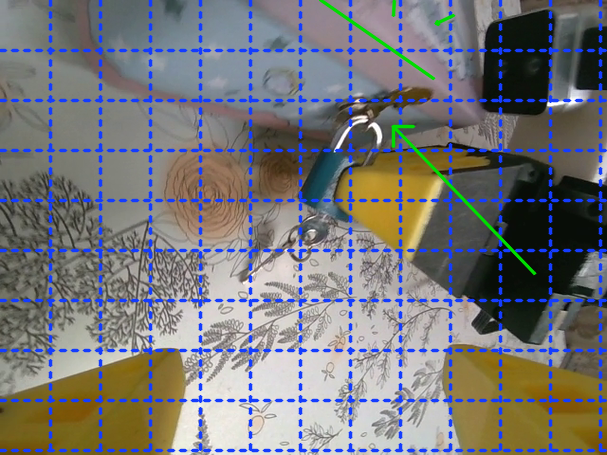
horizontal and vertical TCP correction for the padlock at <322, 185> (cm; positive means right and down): (+0.4, -2.5)
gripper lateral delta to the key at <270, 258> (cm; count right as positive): -1.9
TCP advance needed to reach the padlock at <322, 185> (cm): 6.5
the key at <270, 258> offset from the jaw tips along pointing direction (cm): 8.4
